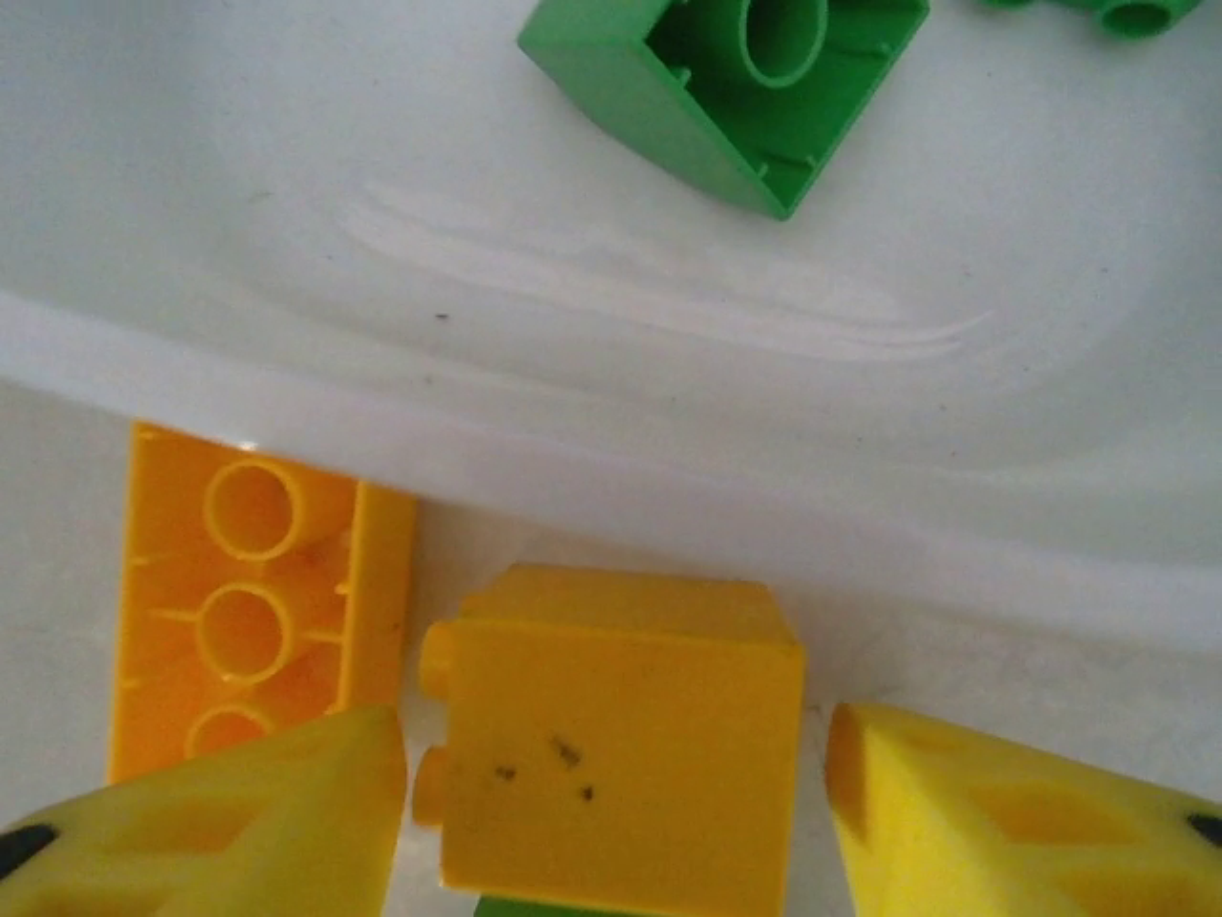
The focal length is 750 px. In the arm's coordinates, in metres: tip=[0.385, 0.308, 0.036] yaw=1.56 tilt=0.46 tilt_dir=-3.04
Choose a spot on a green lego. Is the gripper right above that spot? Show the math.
Green lego: at (736, 86)
Going straight down, the gripper lands at: (614, 744)
Gap right in the picture ≈ 0.016 m
Gap up in the picture ≈ 0.080 m
Picture right, in the arm's axes = (cos(yaw), sin(yaw)) = (cos(1.56), sin(1.56)) = (0.011, 1.000)
Picture up, in the arm's axes = (-sin(yaw), cos(yaw)) = (-1.000, 0.011)
Move = gap right × picture right + gap up × picture up = 0.016 × (0.011, 1.000) + 0.080 × (-1.000, 0.011) = (-0.080, 0.017) m
Goal = tip + move = (0.385, 0.308) + (-0.080, 0.017) = (0.305, 0.325) m
Distance to move = √((-0.080)² + 0.017²) = 0.082 m
Lined up (within 0.02 m)? 0.082 ≥ 0.02, so no
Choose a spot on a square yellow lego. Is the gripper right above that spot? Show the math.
Square yellow lego: at (608, 755)
Going straight down, the gripper lands at: (614, 744)
Gap right in the picture ≈ 0.000 m
Gap up in the picture ≈ 0.003 m
Picture right, in the arm's axes = (cos(yaw), sin(yaw)) = (cos(1.56), sin(1.56)) = (0.011, 1.000)
Picture up, in the arm's axes = (-sin(yaw), cos(yaw)) = (-1.000, 0.011)
Move = gap right × picture right + gap up × picture up = 0.000 × (0.011, 1.000) + 0.003 × (-1.000, 0.011) = (-0.003, 0.000) m
Goal = tip + move = (0.385, 0.308) + (-0.003, 0.000) = (0.382, 0.308) m
Distance to move = √((-0.003)² + 0.000²) = 0.003 m
Lined up (within 0.02 m)? 0.003 < 0.02, so yes
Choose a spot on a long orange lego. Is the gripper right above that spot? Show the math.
Long orange lego: at (239, 602)
Going straight down, the gripper lands at: (614, 744)
Gap right in the picture ≈ -0.048 m
Gap up in the picture ≈ 0.017 m
Picture right, in the arm's axes = (cos(yaw), sin(yaw)) = (cos(1.56), sin(1.56)) = (0.011, 1.000)
Picture up, in the arm's axes = (-sin(yaw), cos(yaw)) = (-1.000, 0.011)
Move = gap right × picture right + gap up × picture up = -0.048 × (0.011, 1.000) + 0.017 × (-1.000, 0.011) = (-0.018, -0.048) m
Goal = tip + move = (0.385, 0.308) + (-0.018, -0.048) = (0.367, 0.260) m
Distance to move = √((-0.018)² + (-0.048)²) = 0.051 m
Lined up (within 0.02 m)? 0.051 ≥ 0.02, so no
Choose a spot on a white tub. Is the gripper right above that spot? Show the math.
White tub: at (669, 383)
Going straight down, the gripper lands at: (614, 744)
Gap right in the picture ≈ 0.008 m
Gap up in the picture ≈ 0.046 m
Picture right, in the arm's axes = (cos(yaw), sin(yaw)) = (cos(1.56), sin(1.56)) = (0.011, 1.000)
Picture up, in the arm's axes = (-sin(yaw), cos(yaw)) = (-1.000, 0.011)
Move = gap right × picture right + gap up × picture up = 0.008 × (0.011, 1.000) + 0.046 × (-1.000, 0.011) = (-0.046, 0.009) m
Goal = tip + move = (0.385, 0.308) + (-0.046, 0.009) = (0.339, 0.317) m
Distance to move = √((-0.046)² + 0.009²) = 0.047 m
Lined up (within 0.02 m)? 0.047 ≥ 0.02, so no
